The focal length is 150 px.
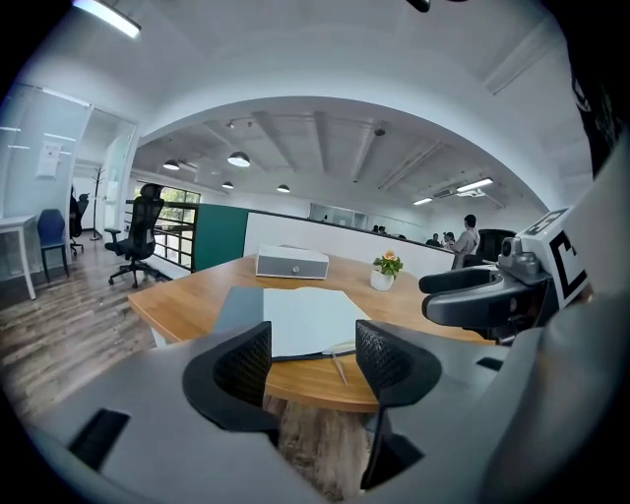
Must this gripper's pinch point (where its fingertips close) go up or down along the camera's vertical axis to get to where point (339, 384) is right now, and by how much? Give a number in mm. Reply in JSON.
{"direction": "down", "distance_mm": 118}

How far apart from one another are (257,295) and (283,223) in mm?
887

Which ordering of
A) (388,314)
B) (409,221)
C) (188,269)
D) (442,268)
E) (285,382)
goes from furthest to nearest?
(409,221) > (188,269) > (442,268) > (388,314) > (285,382)

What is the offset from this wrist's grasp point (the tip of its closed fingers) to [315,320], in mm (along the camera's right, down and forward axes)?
(-8, 81, 167)

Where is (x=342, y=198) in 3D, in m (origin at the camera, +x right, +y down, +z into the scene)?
(0.995, -2.010, 5.357)

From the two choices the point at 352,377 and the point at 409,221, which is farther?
the point at 409,221

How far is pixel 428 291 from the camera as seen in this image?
17.2 cm

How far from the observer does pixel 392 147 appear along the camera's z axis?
10.276 feet

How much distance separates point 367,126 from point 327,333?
399.6 centimetres

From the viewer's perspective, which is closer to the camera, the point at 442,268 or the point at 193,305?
the point at 193,305

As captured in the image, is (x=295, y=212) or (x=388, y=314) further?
(x=295, y=212)

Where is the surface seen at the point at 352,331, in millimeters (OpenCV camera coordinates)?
(72, 153, 261)

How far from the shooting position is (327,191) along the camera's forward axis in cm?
538.0

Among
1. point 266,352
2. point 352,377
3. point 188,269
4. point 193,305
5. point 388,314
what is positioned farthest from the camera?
point 188,269

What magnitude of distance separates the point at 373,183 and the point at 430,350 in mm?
6109

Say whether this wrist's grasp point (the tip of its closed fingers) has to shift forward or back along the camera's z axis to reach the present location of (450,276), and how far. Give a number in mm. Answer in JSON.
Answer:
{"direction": "forward", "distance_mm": 51}

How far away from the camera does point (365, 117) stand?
240.2 cm

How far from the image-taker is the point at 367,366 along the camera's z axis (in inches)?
2.80

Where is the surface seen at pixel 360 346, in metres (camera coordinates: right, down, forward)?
(0.029, 0.061, 0.084)

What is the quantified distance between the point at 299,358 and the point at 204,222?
154.8 cm

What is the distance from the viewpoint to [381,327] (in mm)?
76

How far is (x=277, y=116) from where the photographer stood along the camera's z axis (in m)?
2.701

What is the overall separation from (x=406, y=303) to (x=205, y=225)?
1.640 metres

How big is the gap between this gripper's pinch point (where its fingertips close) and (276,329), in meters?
0.160

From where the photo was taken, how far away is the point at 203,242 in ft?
4.157

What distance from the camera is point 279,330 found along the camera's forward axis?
0.749 feet

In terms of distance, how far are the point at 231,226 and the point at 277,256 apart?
986 millimetres
